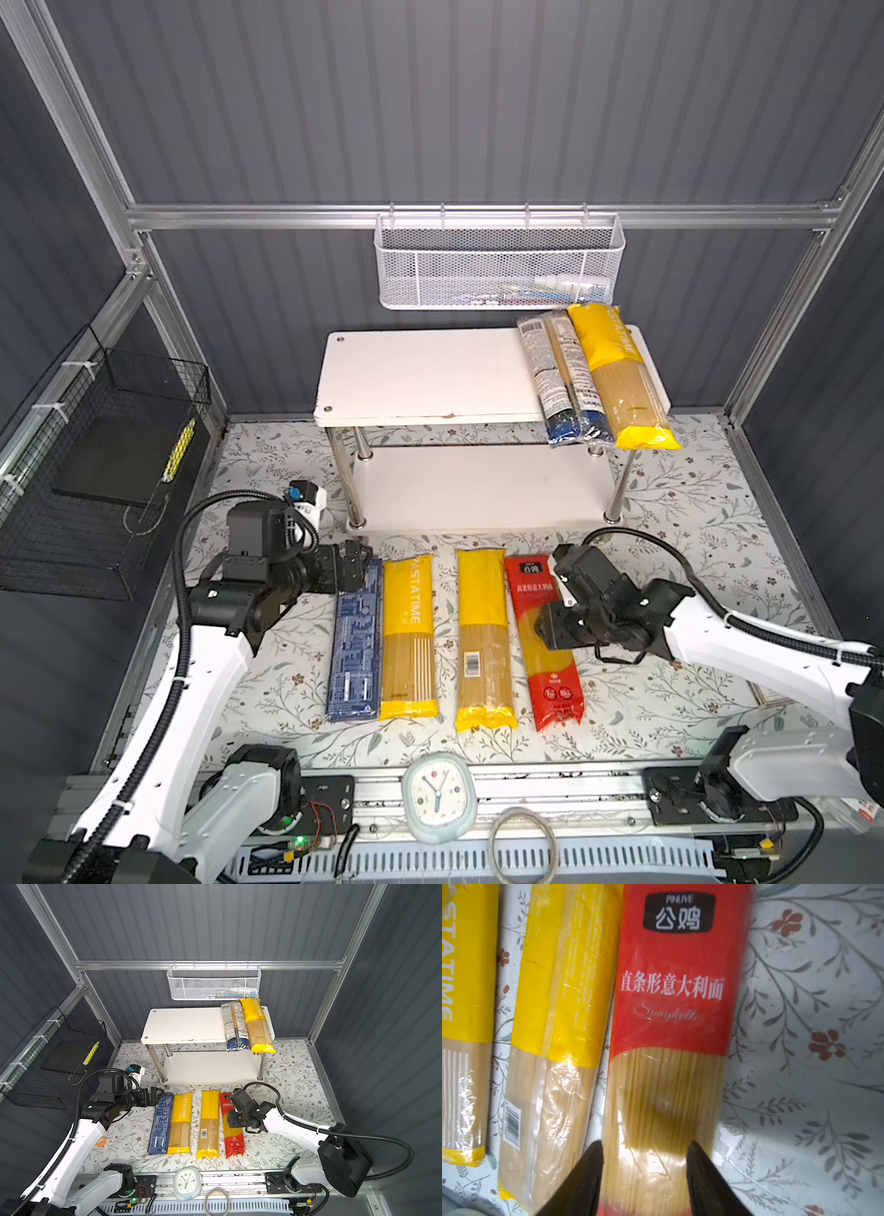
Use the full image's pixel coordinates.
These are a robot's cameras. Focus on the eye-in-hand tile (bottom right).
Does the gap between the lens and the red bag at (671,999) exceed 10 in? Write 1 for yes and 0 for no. 0
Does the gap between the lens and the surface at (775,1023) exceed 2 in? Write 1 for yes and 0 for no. 1
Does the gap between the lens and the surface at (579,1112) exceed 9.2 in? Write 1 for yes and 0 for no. 0
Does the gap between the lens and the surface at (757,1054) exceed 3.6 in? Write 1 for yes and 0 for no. 1
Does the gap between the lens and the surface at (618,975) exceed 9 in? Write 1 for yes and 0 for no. 0
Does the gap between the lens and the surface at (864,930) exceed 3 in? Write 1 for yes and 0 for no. 1
